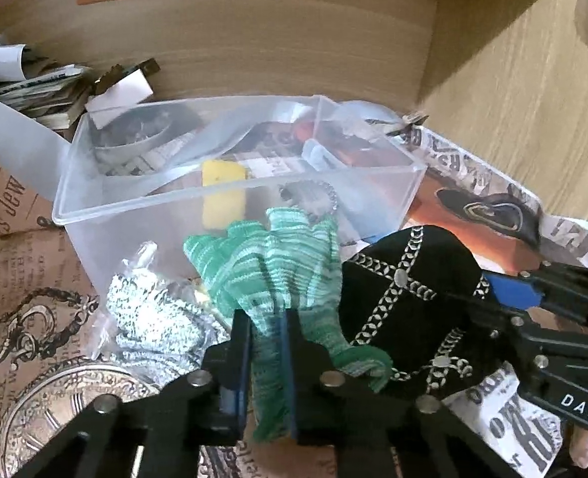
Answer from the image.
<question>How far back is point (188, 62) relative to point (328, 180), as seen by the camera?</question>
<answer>around 134 mm</answer>
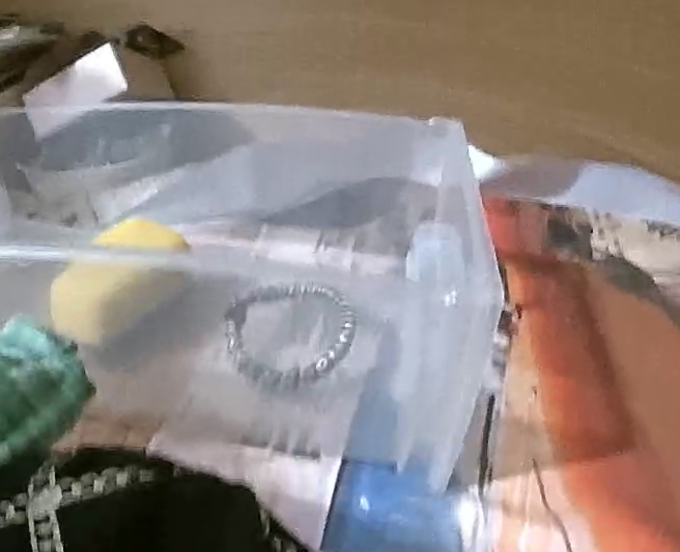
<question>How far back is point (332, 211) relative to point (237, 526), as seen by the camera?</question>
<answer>around 226 mm</answer>
